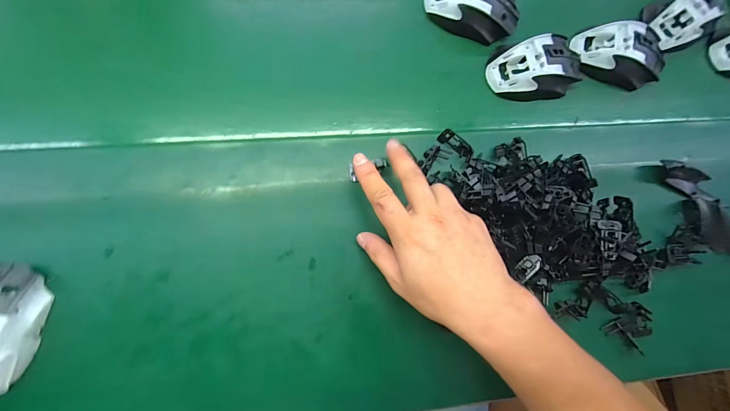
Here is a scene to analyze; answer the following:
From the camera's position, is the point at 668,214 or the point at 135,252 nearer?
the point at 135,252

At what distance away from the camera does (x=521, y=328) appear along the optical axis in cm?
24.6

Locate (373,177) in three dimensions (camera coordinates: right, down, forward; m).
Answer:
(0.008, -0.026, 0.298)

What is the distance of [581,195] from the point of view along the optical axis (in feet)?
1.21

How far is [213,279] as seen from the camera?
0.33 metres

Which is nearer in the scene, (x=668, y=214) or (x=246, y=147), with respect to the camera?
(x=246, y=147)

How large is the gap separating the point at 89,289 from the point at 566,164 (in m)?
0.53

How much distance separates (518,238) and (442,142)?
13.4 cm

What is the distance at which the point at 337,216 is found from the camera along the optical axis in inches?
13.84

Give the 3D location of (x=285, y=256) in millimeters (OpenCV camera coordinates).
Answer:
(-86, 54, 344)

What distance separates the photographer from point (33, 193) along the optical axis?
326mm

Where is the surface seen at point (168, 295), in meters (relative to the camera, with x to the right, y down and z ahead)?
(-0.201, 0.092, 0.328)

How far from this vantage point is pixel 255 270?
339 millimetres

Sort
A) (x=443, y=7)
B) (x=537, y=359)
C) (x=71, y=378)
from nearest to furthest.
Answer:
(x=537, y=359) → (x=71, y=378) → (x=443, y=7)

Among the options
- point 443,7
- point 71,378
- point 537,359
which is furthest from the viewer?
point 443,7

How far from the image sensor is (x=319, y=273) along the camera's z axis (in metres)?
0.34

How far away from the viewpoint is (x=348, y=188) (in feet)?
1.16

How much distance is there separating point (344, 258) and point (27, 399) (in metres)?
0.33

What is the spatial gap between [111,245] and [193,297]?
10.0cm

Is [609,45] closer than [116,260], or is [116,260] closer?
[116,260]

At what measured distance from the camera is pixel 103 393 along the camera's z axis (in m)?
0.31

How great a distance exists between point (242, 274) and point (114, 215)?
0.14m

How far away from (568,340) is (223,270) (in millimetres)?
326
